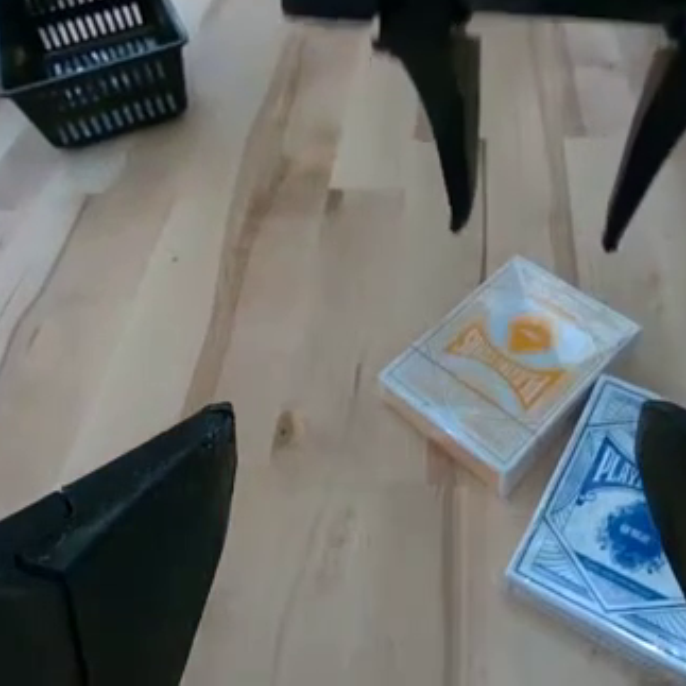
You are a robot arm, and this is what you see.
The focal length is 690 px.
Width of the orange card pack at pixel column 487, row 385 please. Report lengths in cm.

It's about 6.5 cm across.

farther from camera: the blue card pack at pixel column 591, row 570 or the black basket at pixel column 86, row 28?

That's the black basket.

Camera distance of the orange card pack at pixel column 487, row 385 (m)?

That's 0.273 m.

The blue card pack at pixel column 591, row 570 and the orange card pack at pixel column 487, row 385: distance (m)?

Roughly 0.078 m.

